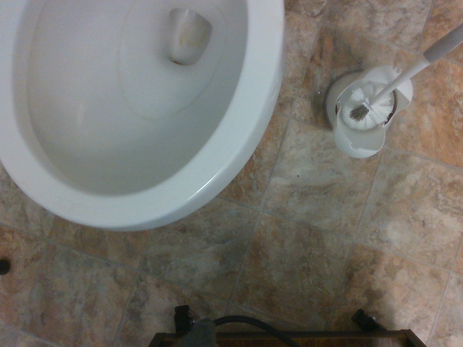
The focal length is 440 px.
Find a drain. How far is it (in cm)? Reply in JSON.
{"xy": [189, 32], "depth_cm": 78.8}
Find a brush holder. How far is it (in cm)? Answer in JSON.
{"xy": [362, 116], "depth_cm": 76.2}
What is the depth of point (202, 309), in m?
0.874
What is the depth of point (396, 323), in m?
0.859
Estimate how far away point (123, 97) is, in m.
0.679
